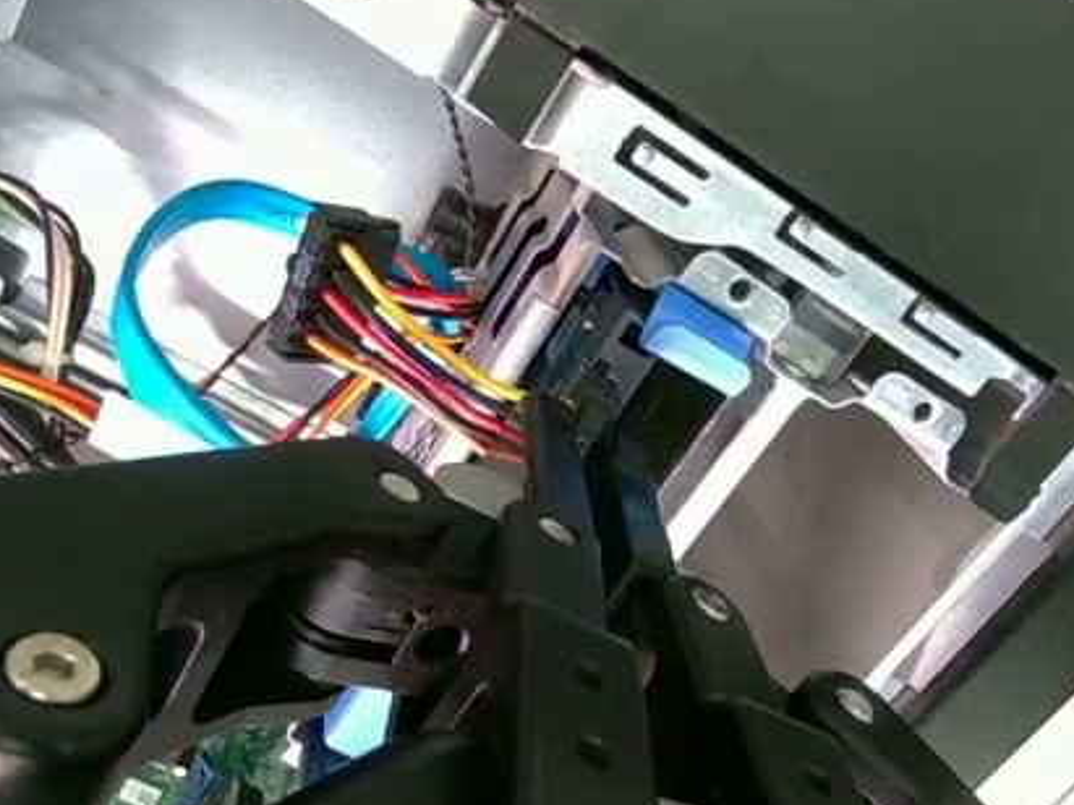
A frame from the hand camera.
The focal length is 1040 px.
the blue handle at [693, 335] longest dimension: 0.017 meters.
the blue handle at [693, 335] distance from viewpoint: 0.147 meters.
